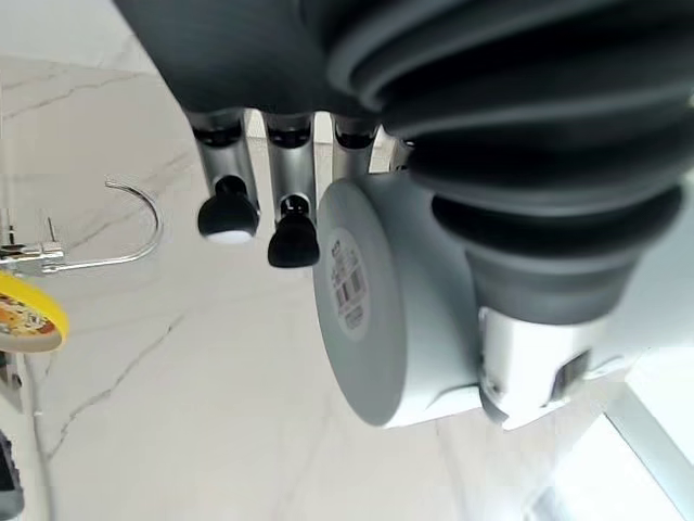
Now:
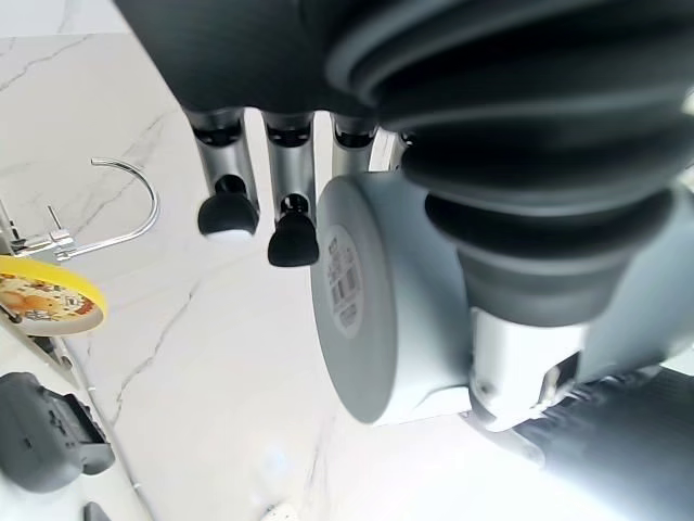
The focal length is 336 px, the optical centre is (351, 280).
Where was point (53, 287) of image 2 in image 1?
[17, 302]
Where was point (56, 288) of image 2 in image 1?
[20, 304]
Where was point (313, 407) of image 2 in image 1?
[273, 474]
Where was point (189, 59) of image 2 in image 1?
on the gripper
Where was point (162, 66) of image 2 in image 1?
on the gripper
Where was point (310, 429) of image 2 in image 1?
[264, 500]
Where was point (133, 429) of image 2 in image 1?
[70, 467]
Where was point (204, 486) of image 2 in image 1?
out of view
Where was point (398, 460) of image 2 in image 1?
out of view
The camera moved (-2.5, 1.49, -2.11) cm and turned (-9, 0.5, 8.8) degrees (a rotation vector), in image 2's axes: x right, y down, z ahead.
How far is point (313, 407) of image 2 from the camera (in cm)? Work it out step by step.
In image 1: (273, 474)
Lens distortion: small
Without the rotation = (273, 474) rotated by (9, -0.5, -8.8) degrees = (300, 418)
Shift in x = 300 - 313 = -13 px
Pixels from centre = 300 - 351 = -51 px
Depth = (focal length * move right - pixels from centre * move ahead) / shift = (336 * (-2.5) - (-51) * (-2.11)) / (-13) = (-840 - 107.61) / (-13) = -947.61 / (-13) = 72.9 cm
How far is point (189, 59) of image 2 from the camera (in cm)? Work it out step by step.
In image 1: it moves with the camera, so can't triangulate
Depth ≈ 8.6 cm
